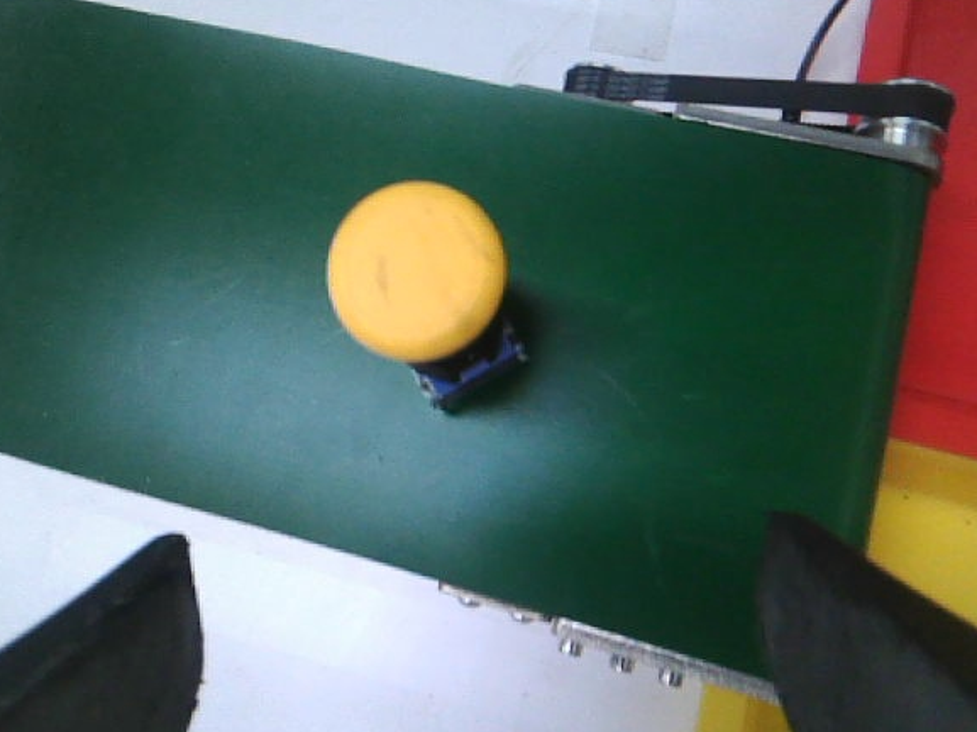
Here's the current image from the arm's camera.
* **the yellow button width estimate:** 0.037 metres
